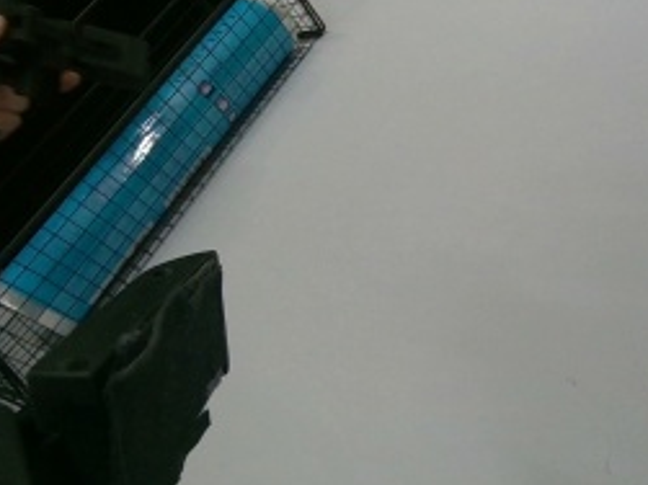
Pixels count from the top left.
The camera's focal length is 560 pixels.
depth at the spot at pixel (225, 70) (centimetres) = 44.7
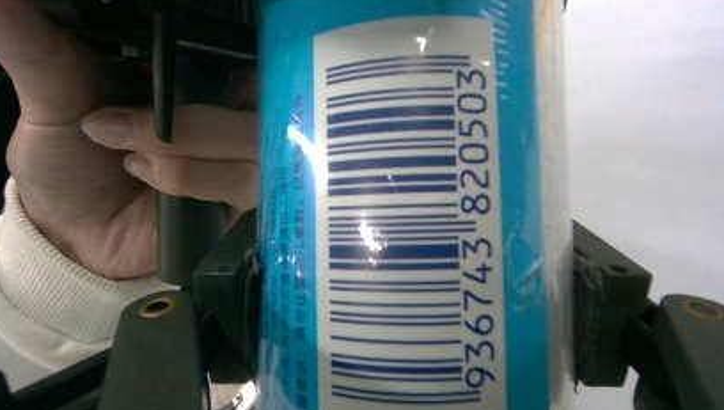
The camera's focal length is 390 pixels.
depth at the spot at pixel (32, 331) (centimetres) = 15.4
